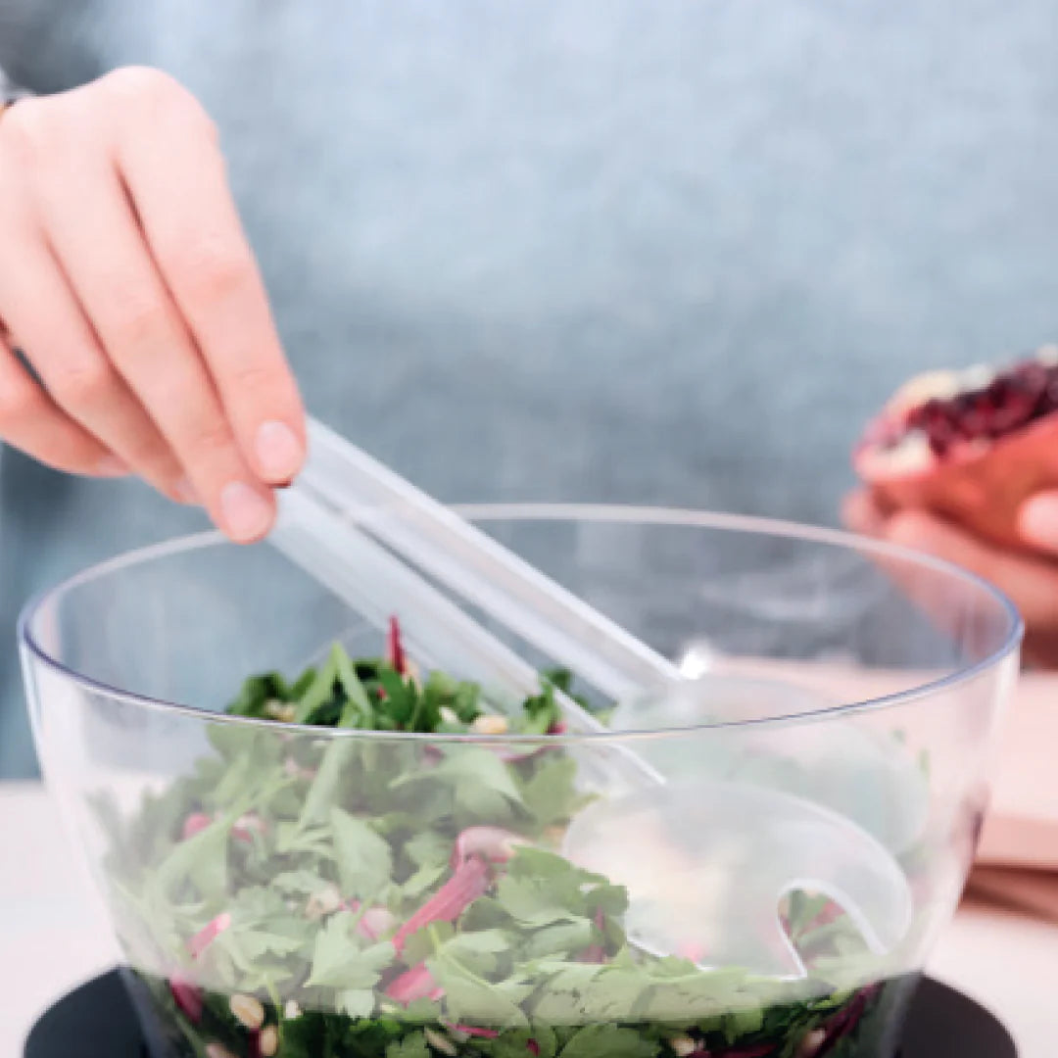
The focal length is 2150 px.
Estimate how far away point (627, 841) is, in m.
0.44
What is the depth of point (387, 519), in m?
0.54
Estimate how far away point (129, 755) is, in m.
0.45
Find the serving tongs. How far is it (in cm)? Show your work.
Position in the image: (545, 616)
Edge pixels: (302, 473), (889, 949)
Size in the image = sqrt((889 - 302)**2 + (949 - 473)**2) = 756 px
Physical size ~ 19.0 cm
Depth = focal length * physical size / size in the image = 2150 * 19.0 / 756 = 54.0 cm
